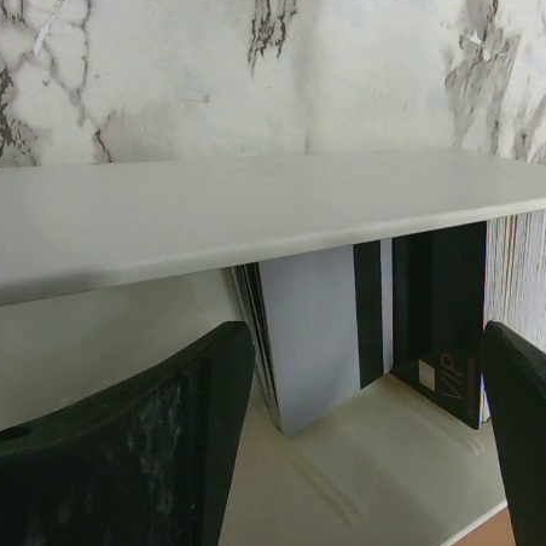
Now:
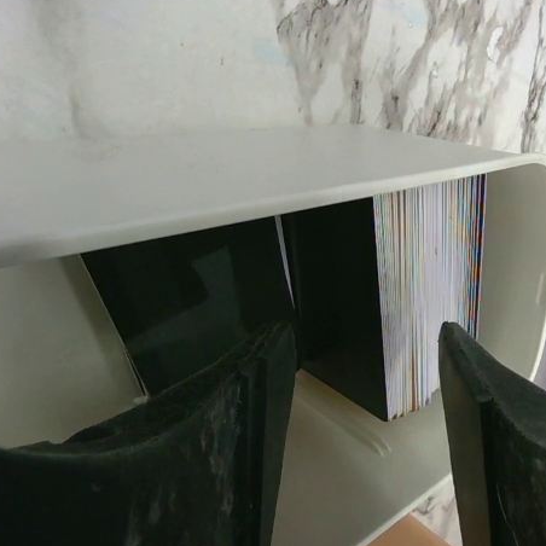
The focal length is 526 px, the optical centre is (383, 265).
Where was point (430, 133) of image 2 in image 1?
out of view
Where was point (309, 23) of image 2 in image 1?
[468, 76]
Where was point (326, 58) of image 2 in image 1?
[477, 104]
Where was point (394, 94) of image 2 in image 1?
[523, 133]
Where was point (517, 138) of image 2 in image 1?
out of view
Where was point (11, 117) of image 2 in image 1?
[269, 152]
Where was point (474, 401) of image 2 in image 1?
on the gripper
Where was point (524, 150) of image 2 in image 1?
out of view
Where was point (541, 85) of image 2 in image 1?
out of view
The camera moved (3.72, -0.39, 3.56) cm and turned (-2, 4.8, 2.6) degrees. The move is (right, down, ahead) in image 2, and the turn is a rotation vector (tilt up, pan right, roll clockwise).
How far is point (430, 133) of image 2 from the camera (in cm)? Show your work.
Same point in image 1: out of view, so can't triangulate
Depth ~ 23.3 cm
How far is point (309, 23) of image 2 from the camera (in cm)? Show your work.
Same point in image 1: (468, 76)
Lens distortion: small
Without the rotation = (468, 76) rotated by (2, -4.8, -2.6) degrees = (415, 54)
Parallax in x = 415 - 309 = 106 px
Pixels from centre = 415 - 383 = 32 px
Depth = (focal length * move right - pixels from centre * move ahead) / parallax = (526 * 3.72 - 32 * 3.56) / 106 = (1956.72 - 113.92) / 106 = 1842.8 / 106 = 17.4 cm
